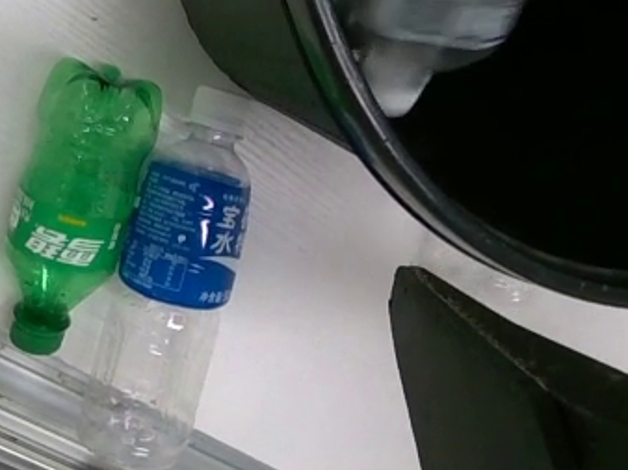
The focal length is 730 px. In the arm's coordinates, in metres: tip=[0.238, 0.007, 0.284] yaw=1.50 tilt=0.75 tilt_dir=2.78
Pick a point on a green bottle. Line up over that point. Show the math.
Green bottle: at (99, 117)
Where the gripper would land: (89, 157)
Gap right in the image ≈ 0.005 m
Gap up in the image ≈ 0.020 m
Image right, in the arm's axes = (cos(yaw), sin(yaw)) = (cos(1.50), sin(1.50)) = (0.071, 0.997)
Image up, in the arm's axes = (-sin(yaw), cos(yaw)) = (-0.997, 0.071)
Move = gap right · image right + gap up · image up = 0.005 · (0.071, 0.997) + 0.020 · (-0.997, 0.071) = (-0.020, 0.006) m
Target = tip + move = (0.238, 0.007) + (-0.020, 0.006) = (0.218, 0.013) m
Distance to move = √((-0.020)² + 0.006²) = 0.021 m
Already lined up (within 0.02 m)? 0.021 ≥ 0.02, so no
